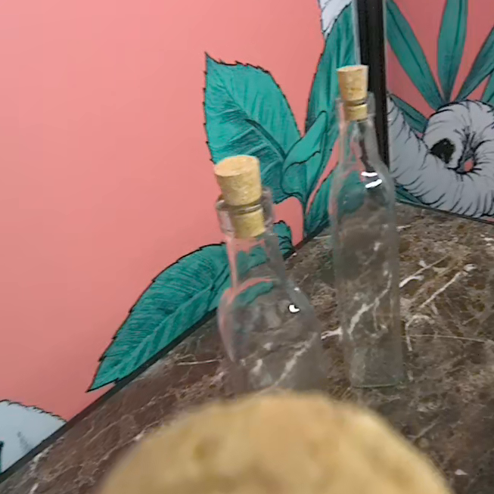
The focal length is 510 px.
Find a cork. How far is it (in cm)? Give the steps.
Position in the image: (236, 170)
Opposite edges: (235, 156), (244, 237)
Apparent size = √((244 − 235)² + (237 − 156)²) = 81 px
Physical size ≈ 3.9 cm
Distance from the camera = focal length × physical size ÷ apparent size = 510 × 3.9 ÷ 81 = 24.6 cm
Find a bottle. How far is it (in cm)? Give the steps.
Position in the image: (362, 189)
Opposite edges: (351, 66), (375, 386)
Apparent size = √((375 − 351)² + (386 − 66)²) = 321 px
Physical size ≈ 27.2 cm
Distance from the camera = focal length × physical size ÷ apparent size = 510 × 27.2 ÷ 321 = 43.2 cm
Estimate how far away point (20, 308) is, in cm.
47.7
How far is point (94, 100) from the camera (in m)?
0.496
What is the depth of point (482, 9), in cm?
66.8
